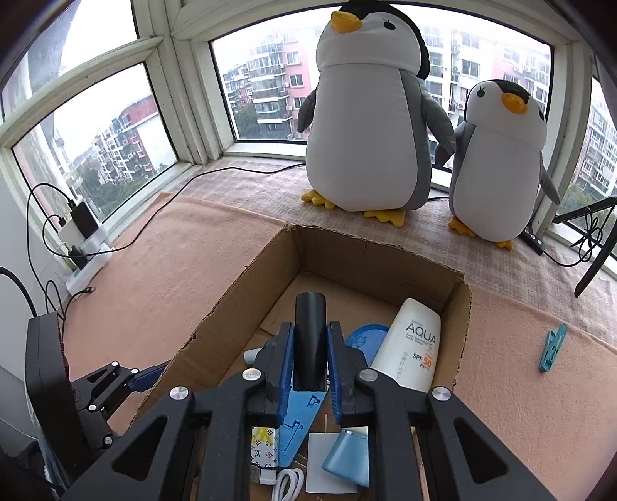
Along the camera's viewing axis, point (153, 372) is 171 mm out.
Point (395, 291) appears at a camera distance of 203 mm.
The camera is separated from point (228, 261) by 287 mm.
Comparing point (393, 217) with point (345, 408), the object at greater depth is point (393, 217).
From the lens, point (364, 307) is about 218 mm away.
